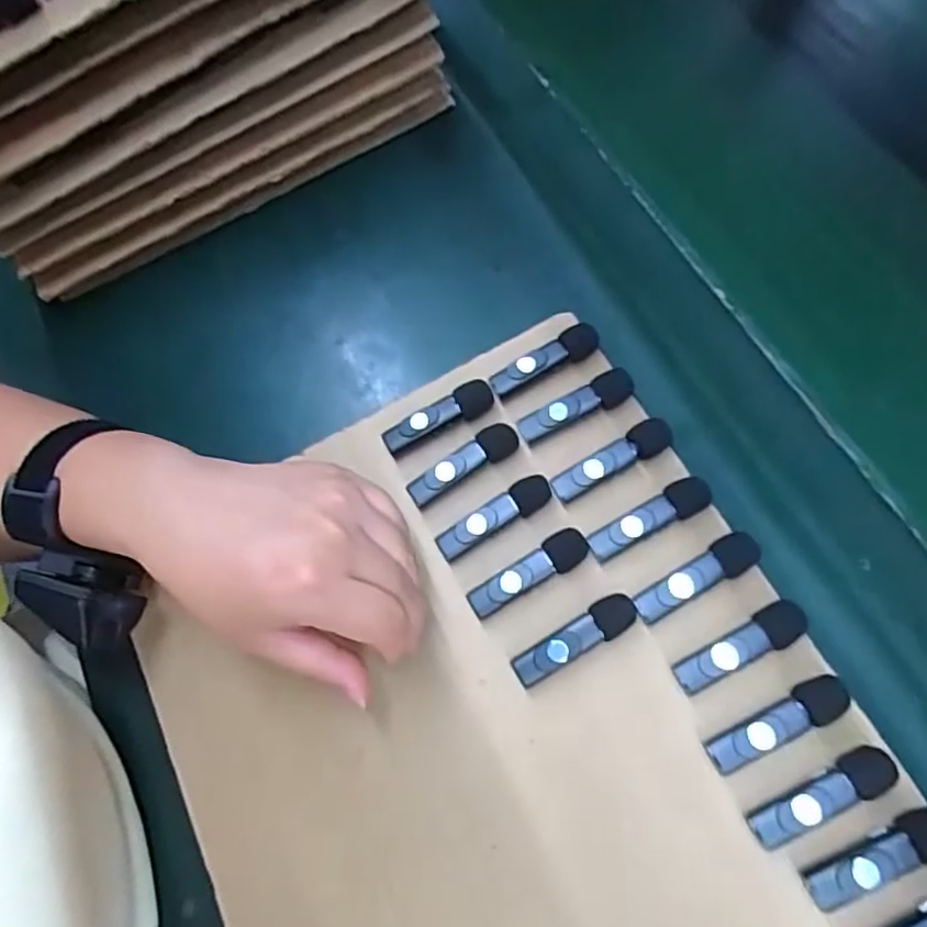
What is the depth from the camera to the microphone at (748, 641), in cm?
30.5
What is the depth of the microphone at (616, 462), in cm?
34.2
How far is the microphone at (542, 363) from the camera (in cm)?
36.4
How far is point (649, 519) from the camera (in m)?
0.324
